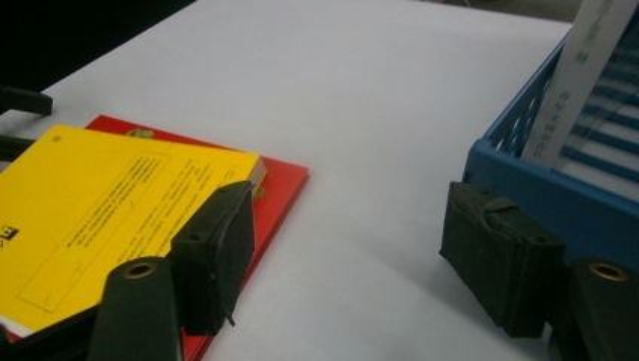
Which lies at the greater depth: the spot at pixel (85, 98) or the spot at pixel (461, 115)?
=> The spot at pixel (85, 98)
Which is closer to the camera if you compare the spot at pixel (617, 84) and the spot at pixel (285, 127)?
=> The spot at pixel (617, 84)
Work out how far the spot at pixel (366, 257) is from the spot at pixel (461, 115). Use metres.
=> 0.142 m
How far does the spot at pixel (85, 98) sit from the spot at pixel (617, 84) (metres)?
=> 0.476 m
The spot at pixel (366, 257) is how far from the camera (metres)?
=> 0.196 m
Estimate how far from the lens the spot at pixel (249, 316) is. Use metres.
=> 0.186 m
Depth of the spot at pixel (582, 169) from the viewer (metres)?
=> 0.204 m
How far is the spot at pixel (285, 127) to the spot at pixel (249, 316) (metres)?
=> 0.157 m
